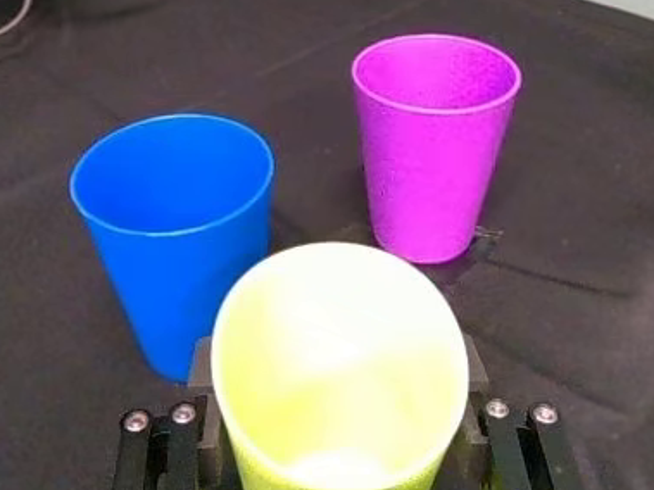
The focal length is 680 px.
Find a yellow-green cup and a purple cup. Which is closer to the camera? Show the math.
Yellow-green cup: pixel (313, 307), depth ≈ 17.8 cm
Purple cup: pixel (435, 95), depth ≈ 30.4 cm
Compare the depths: 17.8 < 30.4
Closer: yellow-green cup
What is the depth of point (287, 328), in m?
0.179
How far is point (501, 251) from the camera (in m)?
0.295
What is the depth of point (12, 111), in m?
0.405
